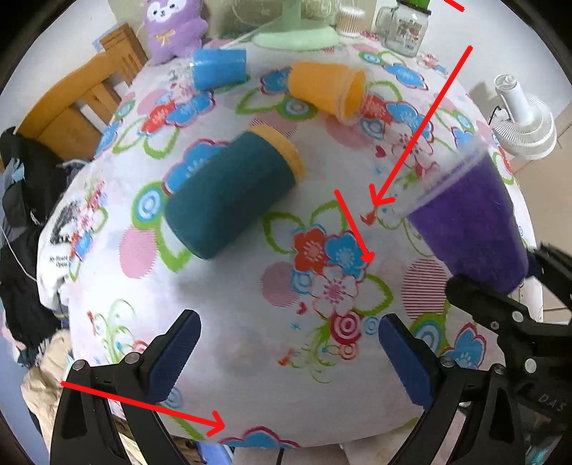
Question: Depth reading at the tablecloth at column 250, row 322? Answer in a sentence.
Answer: The estimated depth of the tablecloth at column 250, row 322 from the camera is 0.174 m.

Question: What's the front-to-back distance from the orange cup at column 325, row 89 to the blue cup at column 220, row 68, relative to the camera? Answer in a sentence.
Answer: How much farther the blue cup at column 220, row 68 is than the orange cup at column 325, row 89 from the camera: 0.027 m.

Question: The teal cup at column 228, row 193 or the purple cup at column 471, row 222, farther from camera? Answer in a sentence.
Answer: Of the pair the teal cup at column 228, row 193 and the purple cup at column 471, row 222, the one farther out is the teal cup.

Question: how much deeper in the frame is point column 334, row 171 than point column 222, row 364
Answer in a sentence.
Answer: Along the viewing axis, point column 334, row 171 lies beyond point column 222, row 364 by 0.038 m.

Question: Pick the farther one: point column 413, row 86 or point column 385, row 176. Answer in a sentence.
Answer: Ranking point column 413, row 86 and point column 385, row 176 by depth, the farther comes out as point column 413, row 86.

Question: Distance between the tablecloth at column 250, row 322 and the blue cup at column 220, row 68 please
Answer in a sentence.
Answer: The 3D distance between the tablecloth at column 250, row 322 and the blue cup at column 220, row 68 comes to 0.301 m.

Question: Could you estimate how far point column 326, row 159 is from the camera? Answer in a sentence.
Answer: The z-distance from the camera to point column 326, row 159 is 0.207 m.

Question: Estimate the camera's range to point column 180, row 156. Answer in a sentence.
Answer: Point column 180, row 156 is at a depth of 0.215 m.

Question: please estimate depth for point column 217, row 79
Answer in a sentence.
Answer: In camera coordinates, point column 217, row 79 has a depth of 0.218 m.

